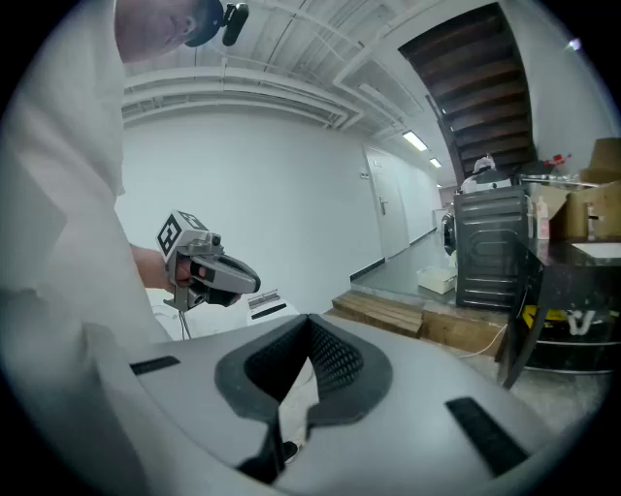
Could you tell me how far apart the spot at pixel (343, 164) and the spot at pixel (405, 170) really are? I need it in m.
It comes to 2.42 meters.
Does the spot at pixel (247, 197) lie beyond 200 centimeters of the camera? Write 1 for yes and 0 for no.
0
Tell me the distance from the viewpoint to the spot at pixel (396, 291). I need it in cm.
I'd say 140 centimeters.
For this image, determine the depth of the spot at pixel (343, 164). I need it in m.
1.96 meters from the camera.
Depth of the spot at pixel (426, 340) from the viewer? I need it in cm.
95 centimeters or so.
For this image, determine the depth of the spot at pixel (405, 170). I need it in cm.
Roughly 314 centimeters from the viewpoint.
